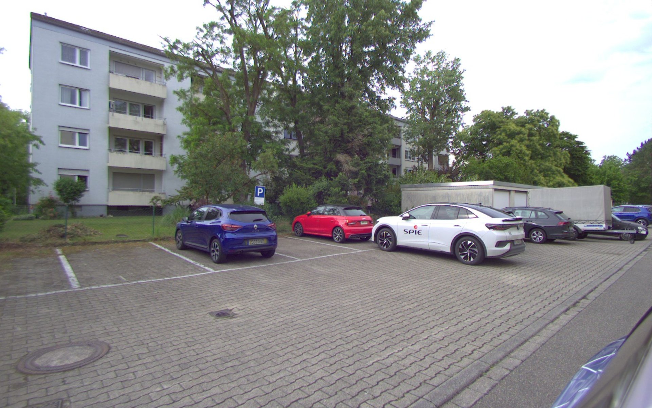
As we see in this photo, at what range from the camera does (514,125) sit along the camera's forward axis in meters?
38.8

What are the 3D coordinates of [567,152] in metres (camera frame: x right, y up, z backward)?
(30.24, 5.60, -41.38)

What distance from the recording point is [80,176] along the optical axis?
27.5m

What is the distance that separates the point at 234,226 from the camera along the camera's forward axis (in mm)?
8250

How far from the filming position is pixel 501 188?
61.0ft

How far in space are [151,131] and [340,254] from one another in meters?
22.2

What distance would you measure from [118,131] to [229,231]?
23.1 metres

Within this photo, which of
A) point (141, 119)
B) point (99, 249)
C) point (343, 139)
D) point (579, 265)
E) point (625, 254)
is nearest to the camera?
point (579, 265)

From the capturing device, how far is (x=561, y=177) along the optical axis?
36141 mm

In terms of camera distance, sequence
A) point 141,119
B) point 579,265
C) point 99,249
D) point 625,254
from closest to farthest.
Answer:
point 579,265 → point 99,249 → point 625,254 → point 141,119

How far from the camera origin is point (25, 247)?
971cm

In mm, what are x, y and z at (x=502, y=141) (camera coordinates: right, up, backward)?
(21879, 6807, -40774)

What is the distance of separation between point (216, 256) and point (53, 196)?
824 inches

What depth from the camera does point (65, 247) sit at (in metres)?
10.1

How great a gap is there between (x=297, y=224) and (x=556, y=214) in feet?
35.1

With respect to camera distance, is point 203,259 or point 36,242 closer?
point 203,259

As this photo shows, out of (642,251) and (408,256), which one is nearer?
(408,256)

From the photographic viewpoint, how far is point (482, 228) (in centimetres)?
866

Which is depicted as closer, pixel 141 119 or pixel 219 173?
pixel 219 173

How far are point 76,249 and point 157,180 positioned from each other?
19.5m

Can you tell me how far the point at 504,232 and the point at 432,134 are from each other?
111 feet

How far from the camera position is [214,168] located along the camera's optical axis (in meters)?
13.9

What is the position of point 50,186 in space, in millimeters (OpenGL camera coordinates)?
(-18162, 869, -22569)
